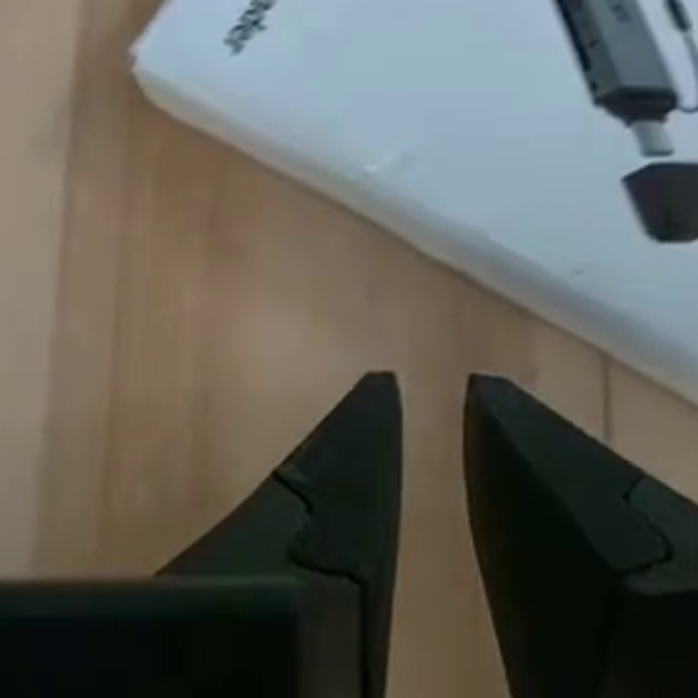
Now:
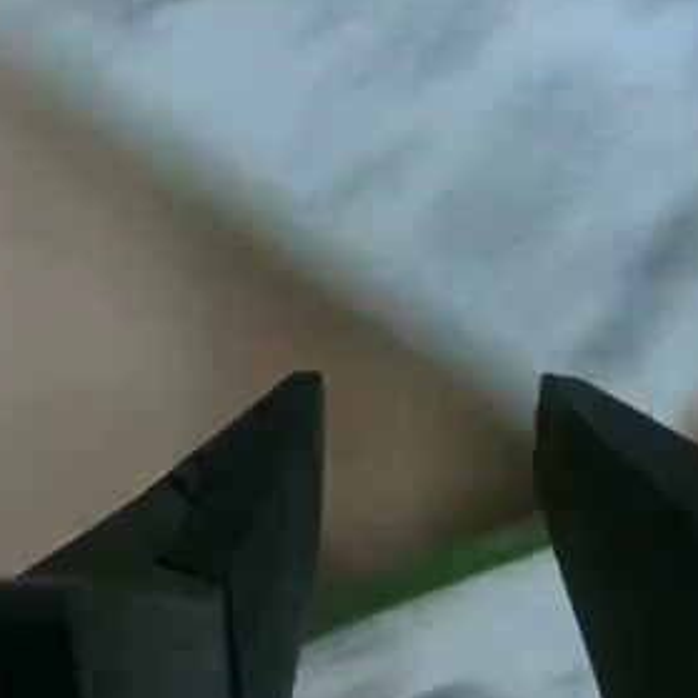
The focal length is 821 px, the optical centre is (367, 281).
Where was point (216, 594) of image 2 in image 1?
on the gripper
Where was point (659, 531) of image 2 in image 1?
on the gripper
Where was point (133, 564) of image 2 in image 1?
on the gripper
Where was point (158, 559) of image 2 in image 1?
on the gripper
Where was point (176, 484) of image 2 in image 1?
on the gripper
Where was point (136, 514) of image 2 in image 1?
on the gripper
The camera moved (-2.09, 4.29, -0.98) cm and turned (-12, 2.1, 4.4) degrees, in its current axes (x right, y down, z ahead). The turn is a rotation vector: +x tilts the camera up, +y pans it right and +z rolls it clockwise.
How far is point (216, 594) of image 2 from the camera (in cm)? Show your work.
Match in image 1: it moves with the camera, so can't triangulate
Depth by eye ≈ 5.6 cm
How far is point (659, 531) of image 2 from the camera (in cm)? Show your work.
Match in image 1: it moves with the camera, so can't triangulate
Depth by eye ≈ 7.3 cm
